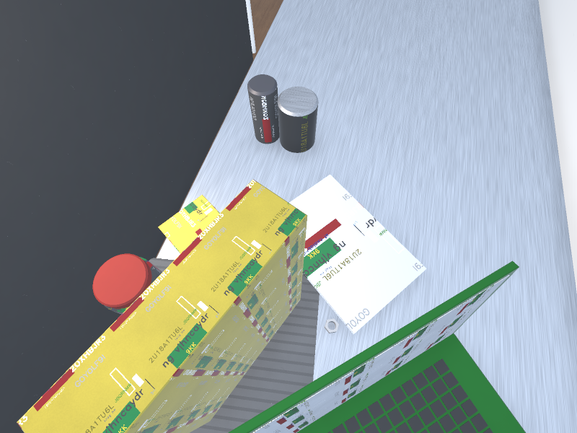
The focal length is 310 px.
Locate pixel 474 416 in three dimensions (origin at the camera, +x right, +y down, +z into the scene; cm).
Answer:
(25.2, 27.0, 42.2)

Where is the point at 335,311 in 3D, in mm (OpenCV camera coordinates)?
(74, 149, 490)

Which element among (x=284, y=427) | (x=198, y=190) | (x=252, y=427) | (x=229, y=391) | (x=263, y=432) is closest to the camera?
(x=252, y=427)

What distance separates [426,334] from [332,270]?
20.5cm

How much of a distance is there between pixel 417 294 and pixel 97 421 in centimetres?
46.1

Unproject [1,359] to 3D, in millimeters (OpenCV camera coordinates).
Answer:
(-634, 314, 688)

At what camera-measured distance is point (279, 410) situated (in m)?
0.26

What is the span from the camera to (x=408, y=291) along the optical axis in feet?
1.68

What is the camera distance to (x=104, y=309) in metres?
1.00

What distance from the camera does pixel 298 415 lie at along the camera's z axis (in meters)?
0.30

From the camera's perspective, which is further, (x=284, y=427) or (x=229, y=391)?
(x=229, y=391)

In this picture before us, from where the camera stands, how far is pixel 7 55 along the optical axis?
1.839 feet

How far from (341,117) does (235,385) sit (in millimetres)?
551

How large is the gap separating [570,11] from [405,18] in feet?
1.17

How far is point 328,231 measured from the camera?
55.2 cm

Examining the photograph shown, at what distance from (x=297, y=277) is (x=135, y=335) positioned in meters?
0.19

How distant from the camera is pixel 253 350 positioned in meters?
0.40

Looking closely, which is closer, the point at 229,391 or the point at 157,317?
the point at 157,317

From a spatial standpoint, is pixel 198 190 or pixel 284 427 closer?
pixel 284 427

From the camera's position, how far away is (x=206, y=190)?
606 mm

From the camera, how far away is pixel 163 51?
97.5 centimetres

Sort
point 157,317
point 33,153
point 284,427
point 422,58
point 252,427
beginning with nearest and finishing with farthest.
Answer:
point 157,317, point 252,427, point 284,427, point 33,153, point 422,58

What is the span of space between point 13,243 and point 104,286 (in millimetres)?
454
